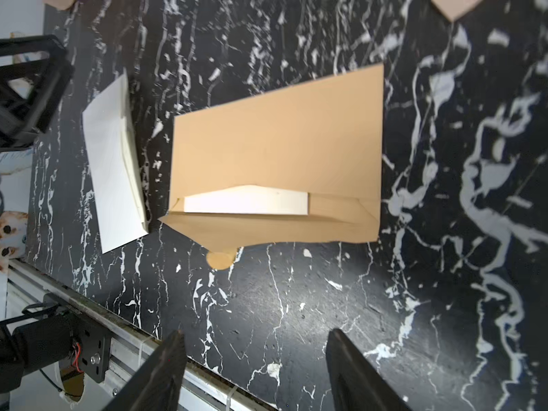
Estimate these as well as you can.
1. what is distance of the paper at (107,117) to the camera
Looking through the camera, the paper at (107,117) is about 33.4 centimetres away.
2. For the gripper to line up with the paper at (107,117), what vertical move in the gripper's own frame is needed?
In the wrist camera image, the vertical offset of the paper at (107,117) from the gripper's pointing line is 4.8 centimetres up.
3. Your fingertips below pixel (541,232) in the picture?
Yes.
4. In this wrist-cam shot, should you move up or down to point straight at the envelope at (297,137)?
To be aimed dead at the envelope at (297,137), I should move in my camera view up.
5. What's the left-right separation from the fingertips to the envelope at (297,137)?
Compared with the fingertips, the envelope at (297,137) sits off to the side by 3.4 centimetres right.
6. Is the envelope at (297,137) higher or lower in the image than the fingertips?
The envelope at (297,137) is higher in the image.
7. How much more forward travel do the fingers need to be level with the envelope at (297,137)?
Only counting the approach direction, the envelope at (297,137) is forward of the fingertip plane by 14.4 centimetres.
